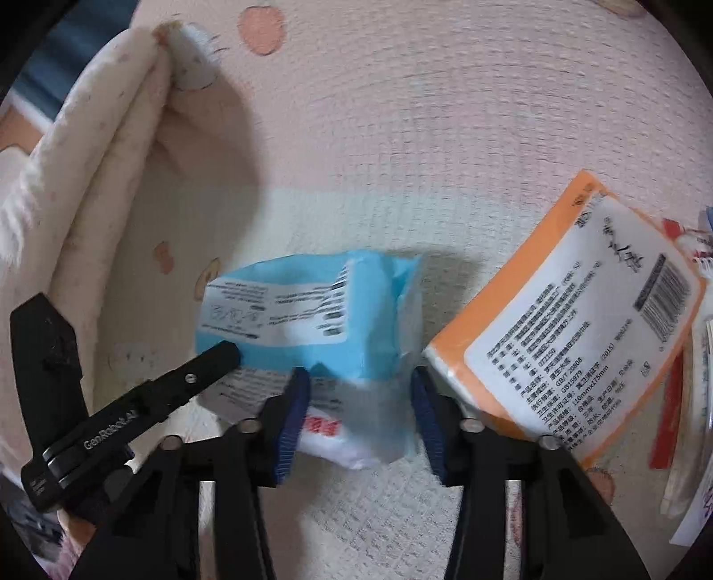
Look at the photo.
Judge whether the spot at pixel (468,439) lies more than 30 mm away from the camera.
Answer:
Yep
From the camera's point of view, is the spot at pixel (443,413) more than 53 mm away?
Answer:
Yep
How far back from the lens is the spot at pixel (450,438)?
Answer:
70 mm
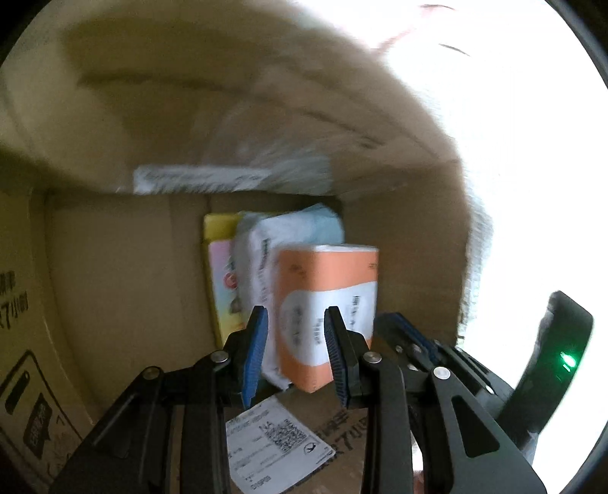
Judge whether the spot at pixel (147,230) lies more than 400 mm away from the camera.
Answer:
Nope
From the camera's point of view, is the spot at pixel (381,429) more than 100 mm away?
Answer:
Nope
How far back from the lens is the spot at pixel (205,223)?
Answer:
228 mm
